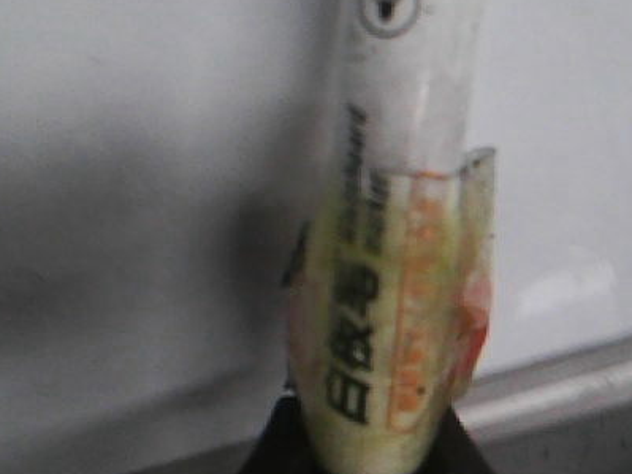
which nearer the spot at pixel [384, 198] or the spot at pixel [51, 428]: The spot at pixel [384, 198]
which nearer the spot at pixel [346, 435] or the spot at pixel [613, 411]: The spot at pixel [346, 435]
which nearer the spot at pixel [354, 427] or the spot at pixel [605, 256]: The spot at pixel [354, 427]
Euclidean the spot at pixel [354, 427]–the spot at pixel [605, 256]: 77 mm
dist the spot at pixel [346, 435] to the spot at pixel [51, 428]: 72 mm
the spot at pixel [415, 118] observed depth: 83 mm
dist the spot at pixel [384, 198] to the spot at pixel [613, 411]: 110 mm
